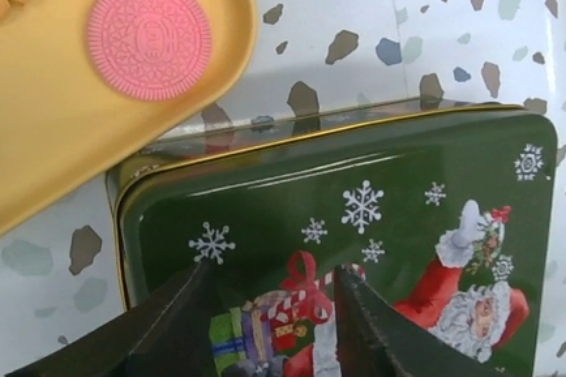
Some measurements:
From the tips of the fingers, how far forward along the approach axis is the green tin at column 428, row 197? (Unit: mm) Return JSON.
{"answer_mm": 36}

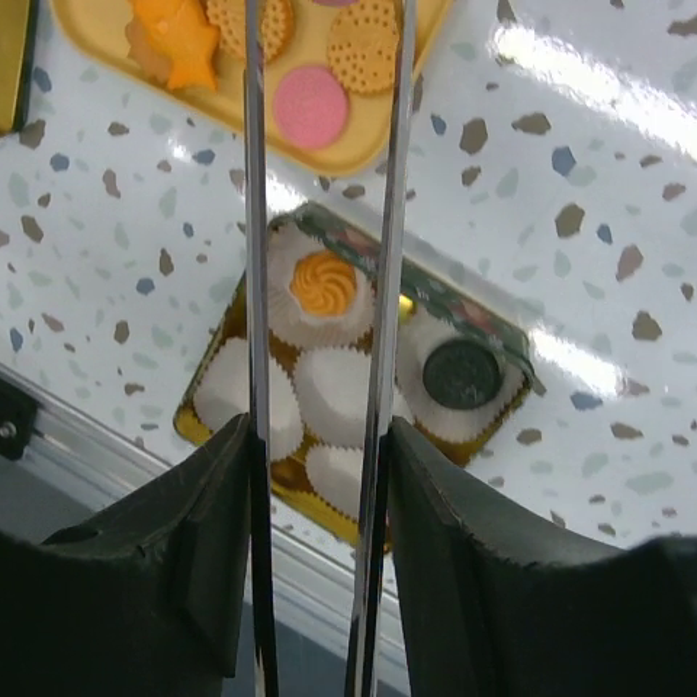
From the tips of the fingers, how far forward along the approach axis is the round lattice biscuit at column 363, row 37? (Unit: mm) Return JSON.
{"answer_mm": 236}

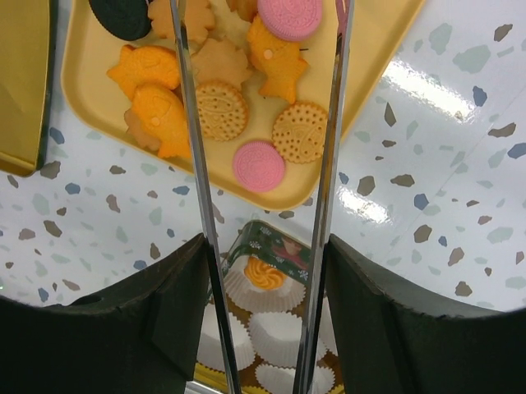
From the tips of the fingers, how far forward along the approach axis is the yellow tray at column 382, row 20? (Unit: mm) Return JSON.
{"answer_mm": 158}

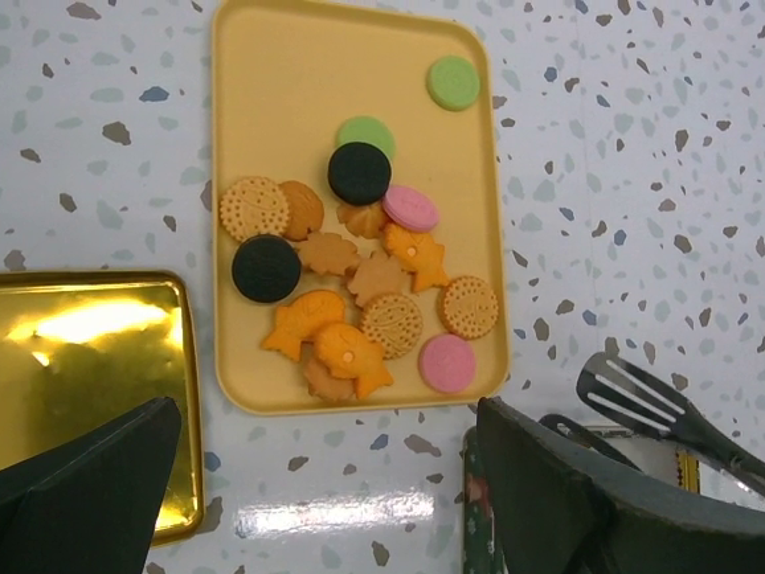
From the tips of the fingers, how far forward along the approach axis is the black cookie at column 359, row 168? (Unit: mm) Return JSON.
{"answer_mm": 246}

